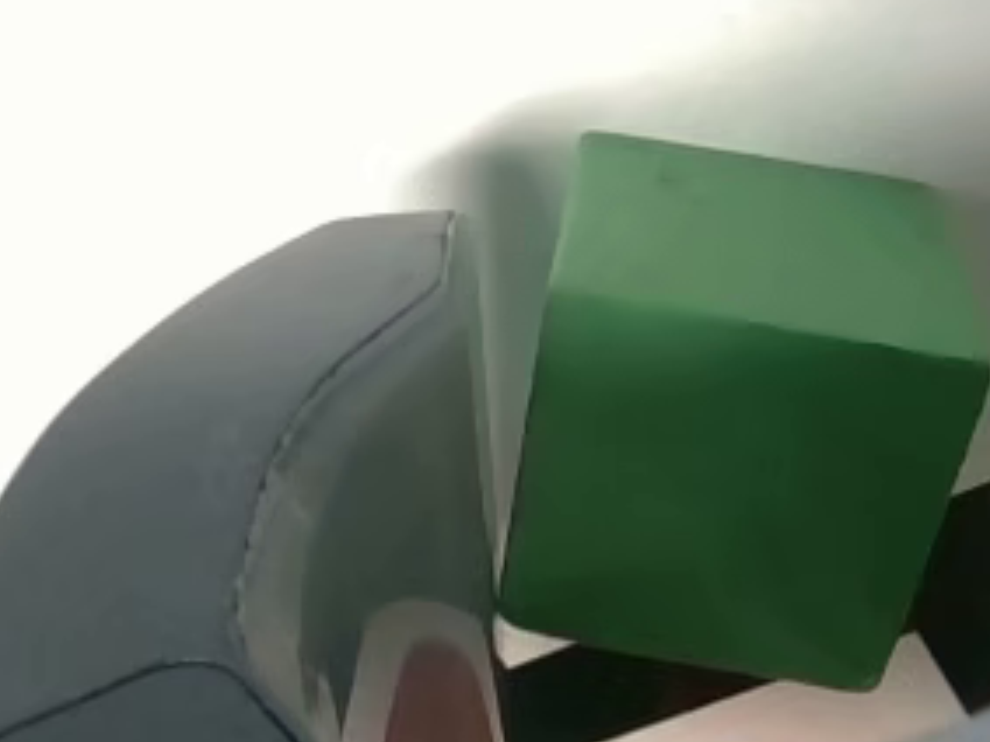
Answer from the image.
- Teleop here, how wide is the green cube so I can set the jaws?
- 1.5in
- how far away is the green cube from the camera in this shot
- 4.6in
